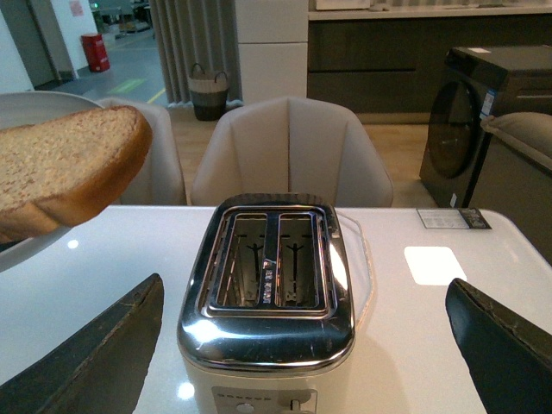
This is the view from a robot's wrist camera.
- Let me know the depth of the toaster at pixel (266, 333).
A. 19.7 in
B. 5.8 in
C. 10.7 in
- C.
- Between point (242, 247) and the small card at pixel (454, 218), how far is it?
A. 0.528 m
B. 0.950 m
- A.
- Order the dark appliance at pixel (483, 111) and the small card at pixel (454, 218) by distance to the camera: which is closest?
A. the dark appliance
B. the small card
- B.
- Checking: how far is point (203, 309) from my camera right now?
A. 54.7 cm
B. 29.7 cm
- B.
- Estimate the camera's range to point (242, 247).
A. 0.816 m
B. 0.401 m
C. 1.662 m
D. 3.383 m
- B.
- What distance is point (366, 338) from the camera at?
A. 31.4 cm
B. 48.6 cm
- B.
